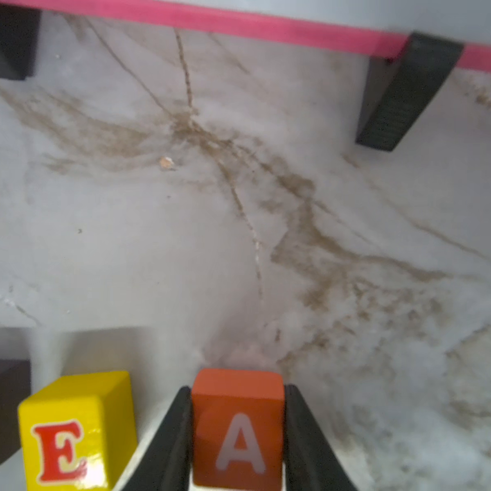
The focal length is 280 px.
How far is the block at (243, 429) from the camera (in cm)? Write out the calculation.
True size ≈ 2.6 cm
Edges: (193, 428), (282, 431)
Apparent size = √((282 - 193)² + (431 - 428)²) = 89 px
Distance from the camera = focal length × true size / apparent size = 280 × 2.6 / 89 = 8.2 cm
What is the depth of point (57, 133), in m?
0.108
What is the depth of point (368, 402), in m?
0.098
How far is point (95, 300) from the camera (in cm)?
10.6
